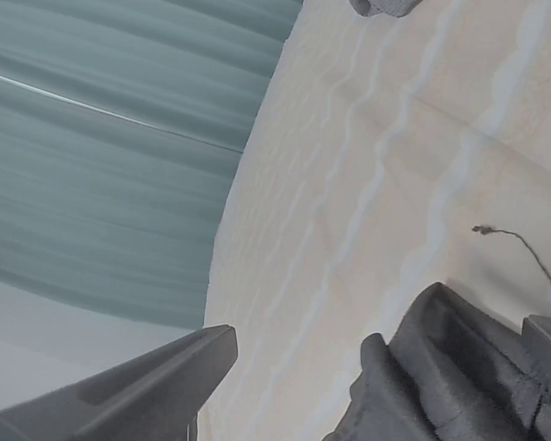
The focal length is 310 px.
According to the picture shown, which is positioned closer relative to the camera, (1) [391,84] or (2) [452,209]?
(2) [452,209]

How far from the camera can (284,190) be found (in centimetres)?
45.7

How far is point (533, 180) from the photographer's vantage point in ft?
0.291

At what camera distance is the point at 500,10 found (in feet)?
0.360

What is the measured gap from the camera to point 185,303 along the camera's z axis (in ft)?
8.024

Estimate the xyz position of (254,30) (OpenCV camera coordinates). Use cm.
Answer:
(-13.2, -82.4, 127.0)

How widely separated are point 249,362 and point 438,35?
1.566ft

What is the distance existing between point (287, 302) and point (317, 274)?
0.262 ft

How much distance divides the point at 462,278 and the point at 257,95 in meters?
1.476

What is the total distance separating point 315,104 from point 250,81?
1.142 metres

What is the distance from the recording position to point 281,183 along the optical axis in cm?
48.4

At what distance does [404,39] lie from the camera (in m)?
0.201

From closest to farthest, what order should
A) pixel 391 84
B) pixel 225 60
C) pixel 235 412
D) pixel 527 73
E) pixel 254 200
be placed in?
pixel 527 73 < pixel 391 84 < pixel 235 412 < pixel 254 200 < pixel 225 60

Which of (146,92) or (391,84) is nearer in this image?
(391,84)

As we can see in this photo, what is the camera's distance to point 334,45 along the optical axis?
0.384 metres

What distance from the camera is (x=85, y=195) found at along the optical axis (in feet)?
6.005

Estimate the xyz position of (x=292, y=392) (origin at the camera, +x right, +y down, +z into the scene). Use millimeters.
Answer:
(9, 160, 285)

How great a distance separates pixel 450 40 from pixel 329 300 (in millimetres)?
203

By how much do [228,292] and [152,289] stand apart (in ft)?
5.662

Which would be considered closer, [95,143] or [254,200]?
[254,200]

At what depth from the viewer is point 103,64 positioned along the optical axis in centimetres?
138.0

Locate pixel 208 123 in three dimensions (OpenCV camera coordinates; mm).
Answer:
(-346, -464, 1551)

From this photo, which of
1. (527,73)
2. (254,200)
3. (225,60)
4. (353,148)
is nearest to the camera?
(527,73)
